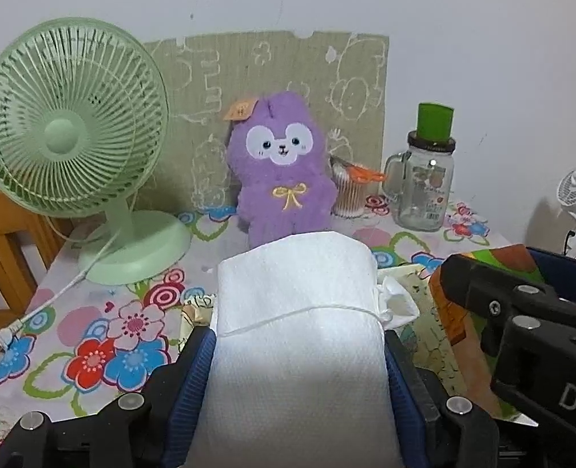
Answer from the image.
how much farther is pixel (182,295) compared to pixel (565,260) 11 inches
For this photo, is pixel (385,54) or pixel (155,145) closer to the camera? pixel (155,145)
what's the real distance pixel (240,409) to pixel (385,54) 22 inches
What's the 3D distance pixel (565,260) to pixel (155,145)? 14 inches
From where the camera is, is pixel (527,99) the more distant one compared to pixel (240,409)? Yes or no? yes
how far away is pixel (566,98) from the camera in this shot 22 inches
